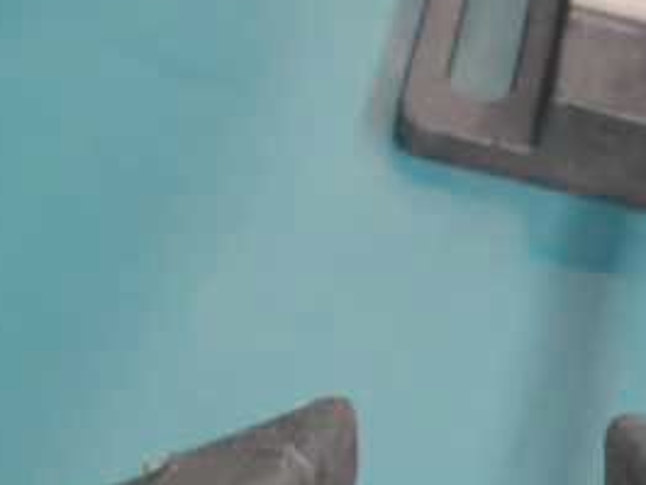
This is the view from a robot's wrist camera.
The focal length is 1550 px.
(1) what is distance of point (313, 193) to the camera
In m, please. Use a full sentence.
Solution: Along the camera's viewing axis, point (313, 193) is 0.356 meters out.
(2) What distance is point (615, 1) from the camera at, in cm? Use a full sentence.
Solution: The depth of point (615, 1) is 37.1 centimeters.
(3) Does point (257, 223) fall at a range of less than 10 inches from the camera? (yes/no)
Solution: no
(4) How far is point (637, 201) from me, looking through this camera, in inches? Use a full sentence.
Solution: Looking through the camera, point (637, 201) is about 14.3 inches away.
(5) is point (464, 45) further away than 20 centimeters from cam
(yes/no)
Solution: yes
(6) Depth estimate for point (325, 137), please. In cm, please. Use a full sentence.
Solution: Point (325, 137) lies at roughly 36.8 centimeters from the camera.
